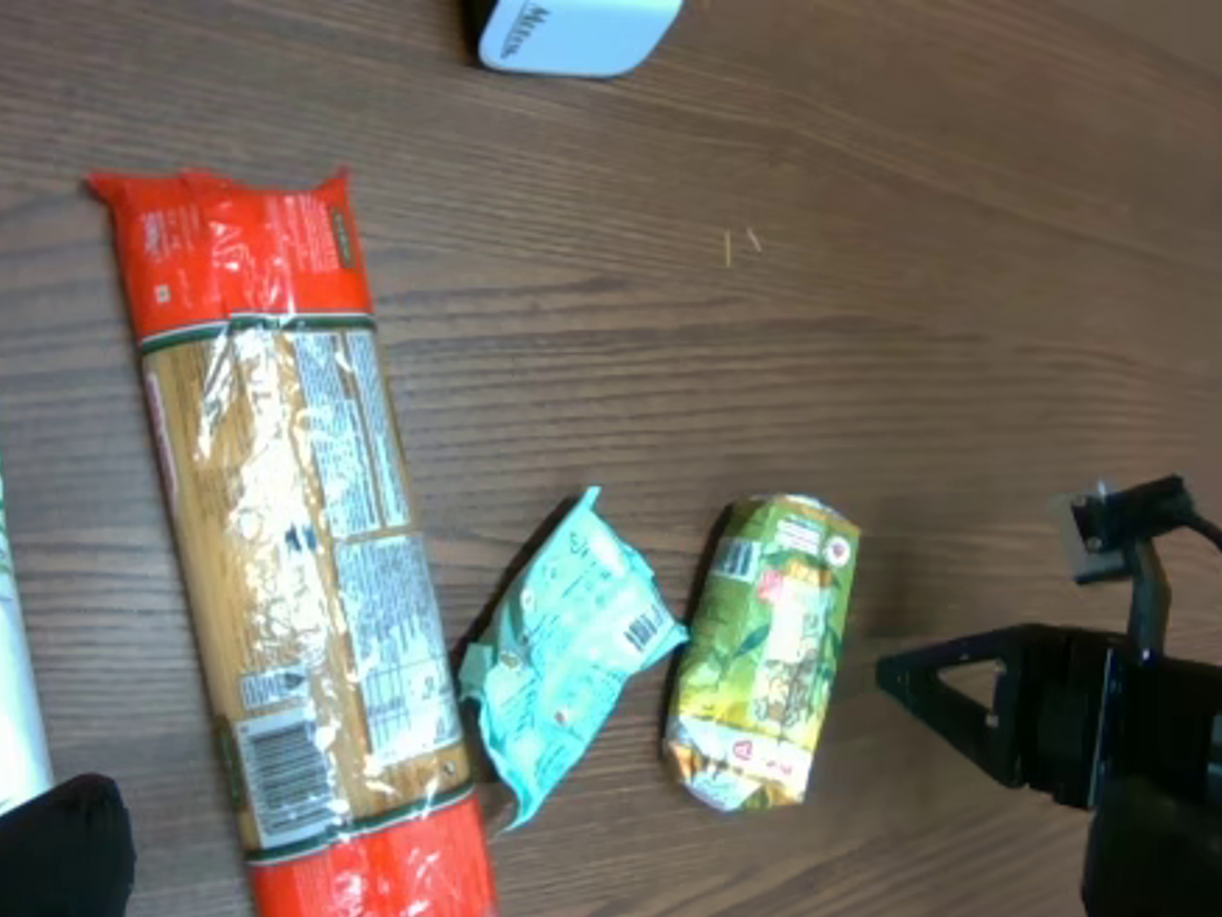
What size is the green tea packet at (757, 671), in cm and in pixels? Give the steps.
Physical span: about 14.3 cm
Opposite edges: (721, 809), (804, 499)
Apparent span = sqrt((804 - 721)^2 + (809 - 499)^2) = 321 px
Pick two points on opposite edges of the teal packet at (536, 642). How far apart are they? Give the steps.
Physical span: about 6.4 cm
Opposite edges: (496, 607), (610, 706)
Apparent span = sqrt((610 - 496)^2 + (706 - 607)^2) = 151 px
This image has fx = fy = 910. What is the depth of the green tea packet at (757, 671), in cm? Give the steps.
Depth = focal length * physical span / apparent span = 910 * 14.3 / 321 = 40.5 cm
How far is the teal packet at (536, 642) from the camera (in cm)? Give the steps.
Depth = focal length * physical span / apparent span = 910 * 6.4 / 151 = 38.6 cm
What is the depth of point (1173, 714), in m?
0.343
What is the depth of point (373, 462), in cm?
33.4
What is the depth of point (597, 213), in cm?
43.4
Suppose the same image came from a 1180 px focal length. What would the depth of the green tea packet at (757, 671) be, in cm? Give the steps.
Depth = focal length * physical span / apparent span = 1180 * 14.3 / 321 = 52.6 cm
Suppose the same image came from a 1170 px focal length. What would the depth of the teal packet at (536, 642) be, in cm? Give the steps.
Depth = focal length * physical span / apparent span = 1170 * 6.4 / 151 = 49.6 cm
